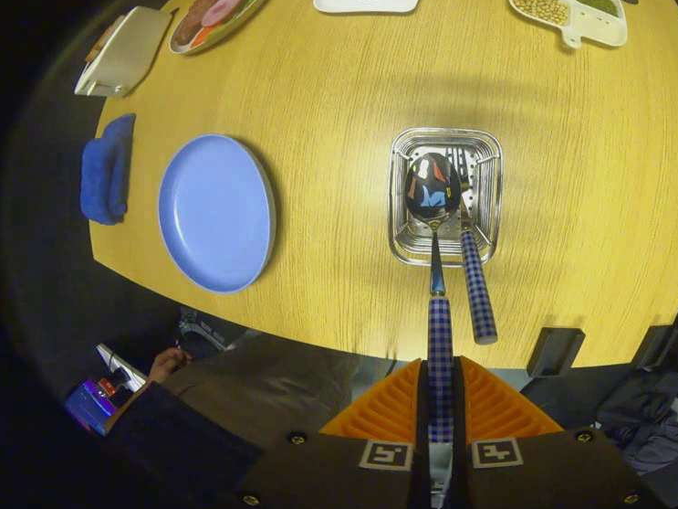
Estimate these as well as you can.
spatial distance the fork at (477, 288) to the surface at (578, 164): 21.0 centimetres
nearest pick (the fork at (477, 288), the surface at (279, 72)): the fork at (477, 288)
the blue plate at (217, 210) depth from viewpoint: 37.3 centimetres
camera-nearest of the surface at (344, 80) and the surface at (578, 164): the surface at (578, 164)
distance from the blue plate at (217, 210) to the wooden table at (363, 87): 24.6 centimetres
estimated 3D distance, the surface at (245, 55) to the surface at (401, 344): 49.2 centimetres
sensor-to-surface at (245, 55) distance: 31.4 centimetres
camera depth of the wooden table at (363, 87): 27.9 centimetres
